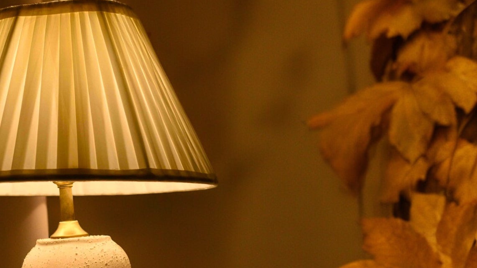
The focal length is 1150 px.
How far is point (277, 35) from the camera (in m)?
1.470
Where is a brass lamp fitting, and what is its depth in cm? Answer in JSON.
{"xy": [67, 214], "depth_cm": 117.2}
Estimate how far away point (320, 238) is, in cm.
144.1
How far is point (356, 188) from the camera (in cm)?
138.5
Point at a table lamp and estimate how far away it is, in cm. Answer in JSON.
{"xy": [65, 144], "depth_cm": 102.5}
